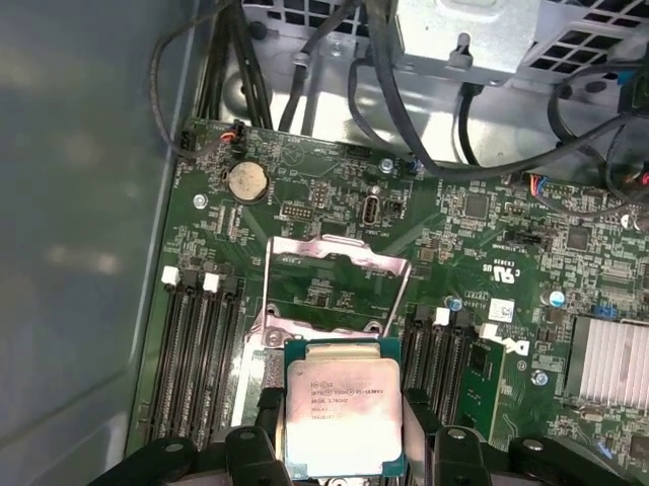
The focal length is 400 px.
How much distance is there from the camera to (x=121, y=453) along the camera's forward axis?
20.8 centimetres

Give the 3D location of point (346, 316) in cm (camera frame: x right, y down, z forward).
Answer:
(1.3, 3.6, 21.3)

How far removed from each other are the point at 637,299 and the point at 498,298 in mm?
77

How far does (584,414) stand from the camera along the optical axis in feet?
0.698

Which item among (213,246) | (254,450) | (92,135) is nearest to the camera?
(254,450)

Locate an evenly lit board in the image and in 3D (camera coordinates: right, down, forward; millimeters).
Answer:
[305, 182], at (-9, -35, 215)

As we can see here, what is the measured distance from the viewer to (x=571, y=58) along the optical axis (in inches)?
8.25

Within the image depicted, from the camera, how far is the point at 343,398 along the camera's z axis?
0.150 meters

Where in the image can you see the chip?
[340, 415]

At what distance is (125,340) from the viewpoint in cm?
19.3

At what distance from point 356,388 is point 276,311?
0.240 feet

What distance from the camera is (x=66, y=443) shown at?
0.157 m

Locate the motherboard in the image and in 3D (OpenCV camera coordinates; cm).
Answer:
(487, 305), at (8.8, 3.1, 21.5)

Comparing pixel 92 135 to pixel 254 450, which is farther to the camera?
pixel 92 135

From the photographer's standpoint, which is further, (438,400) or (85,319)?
(438,400)

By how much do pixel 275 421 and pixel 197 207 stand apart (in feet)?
0.422

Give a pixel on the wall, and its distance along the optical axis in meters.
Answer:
[82,224], 0.143 meters

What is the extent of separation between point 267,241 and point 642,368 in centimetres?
20.6

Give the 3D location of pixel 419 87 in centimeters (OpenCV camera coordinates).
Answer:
(5.6, -9.2, 23.1)

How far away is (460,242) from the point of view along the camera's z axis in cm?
21.5

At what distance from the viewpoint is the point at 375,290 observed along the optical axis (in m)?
0.214
